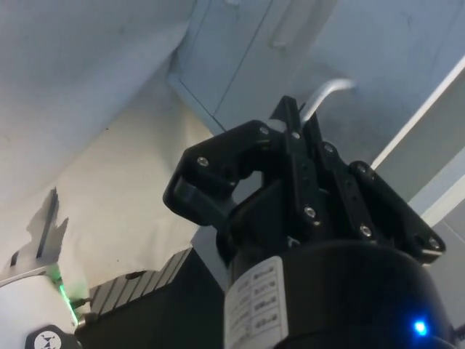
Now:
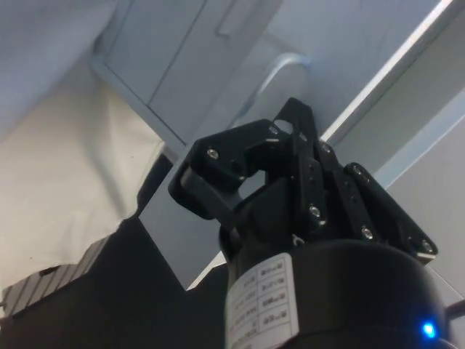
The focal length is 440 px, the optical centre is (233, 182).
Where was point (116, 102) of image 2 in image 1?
[192, 116]
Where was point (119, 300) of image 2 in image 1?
[198, 312]
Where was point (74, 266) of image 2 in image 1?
[158, 273]
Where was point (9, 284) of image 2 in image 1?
[97, 284]
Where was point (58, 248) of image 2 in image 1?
[142, 253]
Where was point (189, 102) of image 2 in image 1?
[249, 112]
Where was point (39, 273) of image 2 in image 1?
[125, 277]
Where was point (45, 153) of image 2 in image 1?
[128, 161]
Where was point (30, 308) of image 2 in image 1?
[117, 310]
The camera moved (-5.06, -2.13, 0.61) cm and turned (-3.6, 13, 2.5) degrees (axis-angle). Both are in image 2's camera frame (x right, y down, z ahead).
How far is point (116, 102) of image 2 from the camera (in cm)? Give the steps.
In image 1: (192, 116)
Lens distortion: small
Without the rotation = (192, 116) rotated by (3.6, -13, -2.5) degrees = (82, 88)
Disparity in x = 82 − 116 = -34 px
Pixels from centre = 82 − 233 = -151 px
Depth = (focal length × move right − pixels from centre × move ahead) ÷ disparity = (440 × (-5.06) − (-151) × 0.61) ÷ (-34) = (-2226.4 − (-92.11)) ÷ (-34) = -2134.29 ÷ (-34) = 62.8 cm
